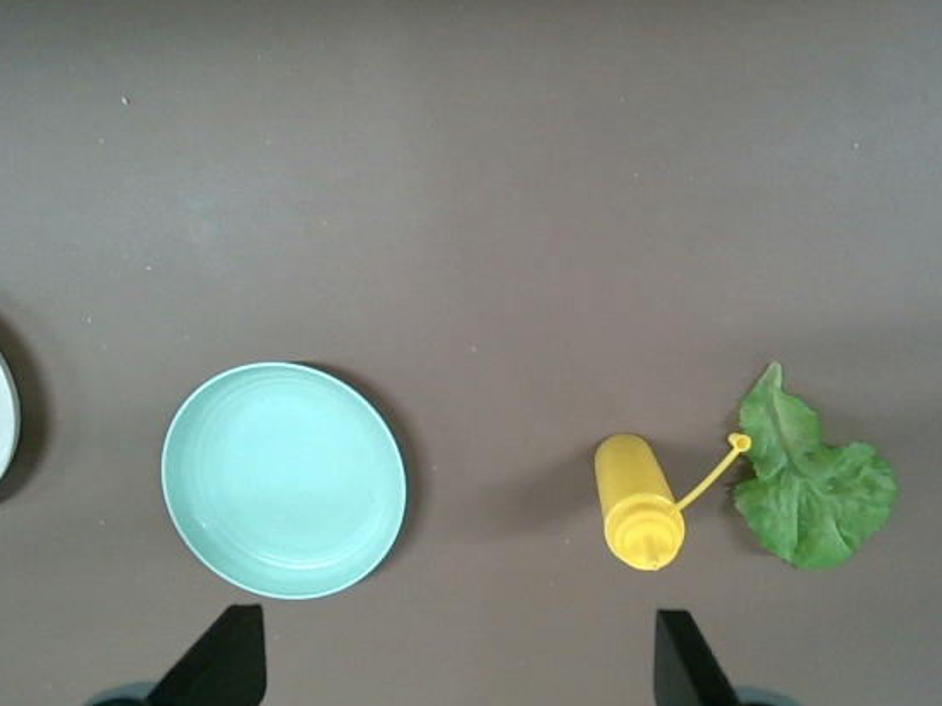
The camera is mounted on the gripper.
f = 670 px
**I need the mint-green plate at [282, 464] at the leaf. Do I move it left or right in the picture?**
Right.

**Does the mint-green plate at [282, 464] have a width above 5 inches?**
Yep.

